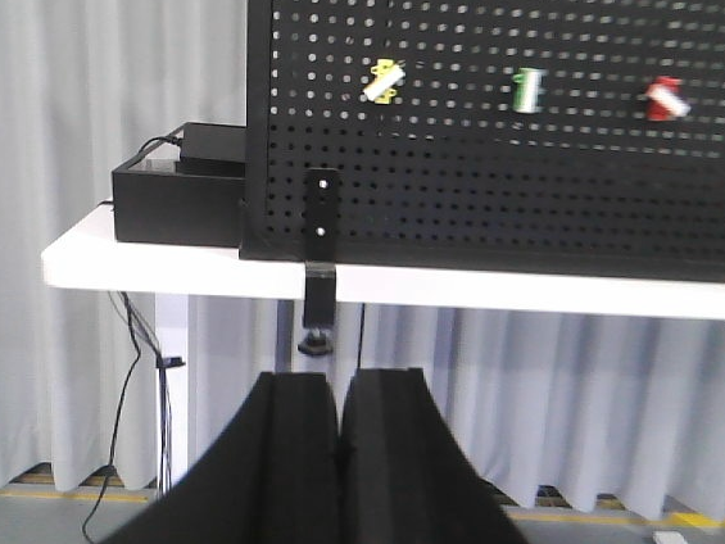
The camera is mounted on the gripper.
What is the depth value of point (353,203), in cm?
About 60.3cm.

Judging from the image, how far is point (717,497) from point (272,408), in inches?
About 70.8in.

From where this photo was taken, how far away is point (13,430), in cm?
About 144.9cm.

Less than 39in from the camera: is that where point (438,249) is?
Yes.

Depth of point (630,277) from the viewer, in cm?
About 64.8cm.

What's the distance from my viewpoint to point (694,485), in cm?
About 161.8cm.

